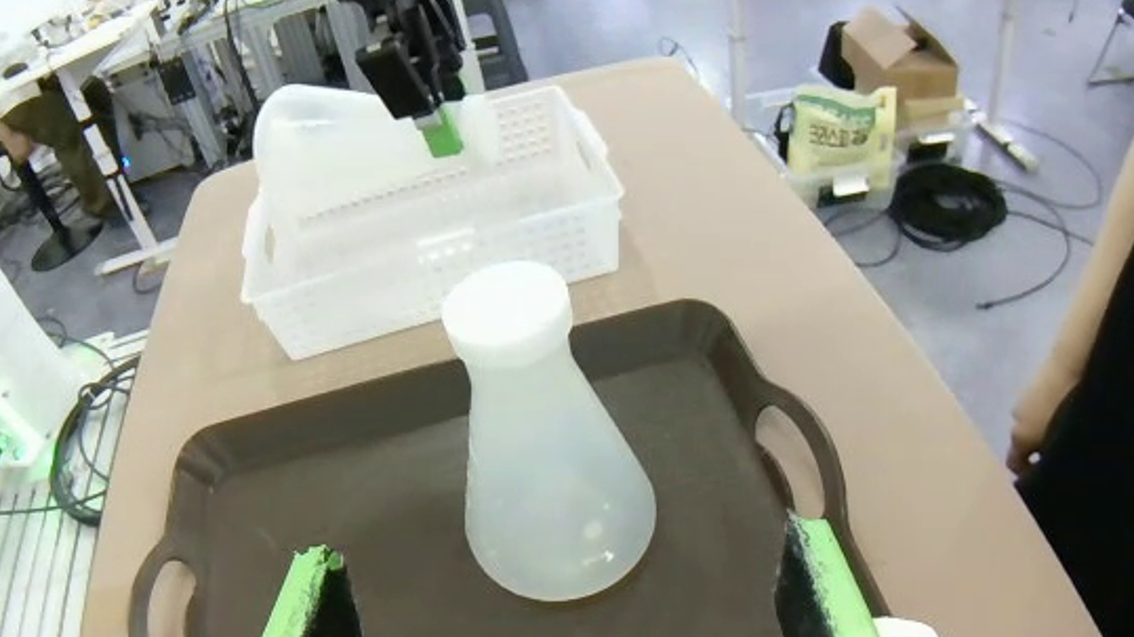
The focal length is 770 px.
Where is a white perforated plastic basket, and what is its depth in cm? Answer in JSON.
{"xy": [375, 265], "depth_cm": 51.8}
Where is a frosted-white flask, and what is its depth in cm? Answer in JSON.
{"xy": [558, 486], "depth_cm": 34.2}
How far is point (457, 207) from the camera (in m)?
0.68
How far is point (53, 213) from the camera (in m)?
2.60
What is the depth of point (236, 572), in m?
0.44
